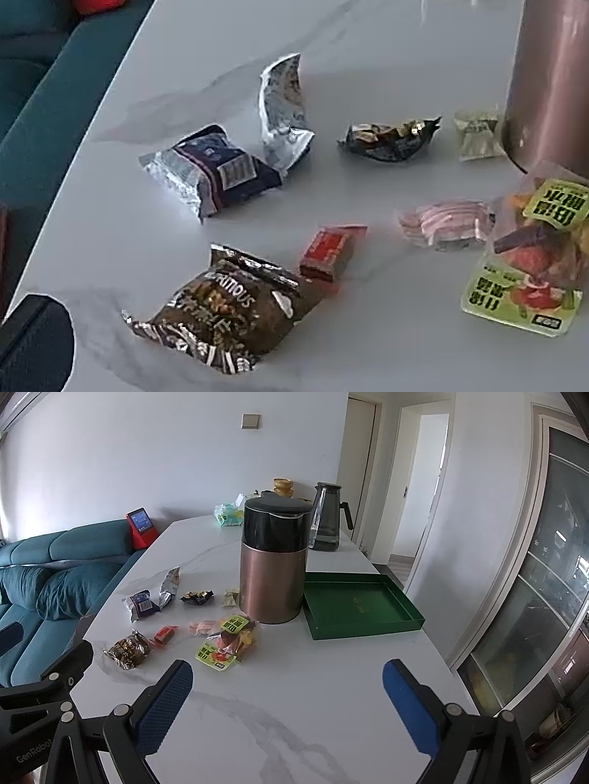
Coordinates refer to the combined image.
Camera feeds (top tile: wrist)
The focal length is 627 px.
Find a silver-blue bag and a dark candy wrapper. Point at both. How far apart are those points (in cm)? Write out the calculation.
Silver-blue bag: pixel (209, 170), depth ≈ 45.4 cm
Dark candy wrapper: pixel (390, 137), depth ≈ 49.0 cm
Gap in the image plane ≈ 13.9 cm
Depth gap = 49.0 − 45.4 = 3.6 cm
Total distance = √(gap in the image plane² + depth gap²) = √(13.9² + 3.6²) = 14.4 cm
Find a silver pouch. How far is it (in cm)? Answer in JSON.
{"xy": [282, 111], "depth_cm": 55.1}
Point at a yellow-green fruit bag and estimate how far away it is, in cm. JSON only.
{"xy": [539, 253], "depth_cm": 36.7}
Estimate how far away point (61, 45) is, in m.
1.055
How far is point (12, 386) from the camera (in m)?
0.084
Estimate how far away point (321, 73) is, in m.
0.633
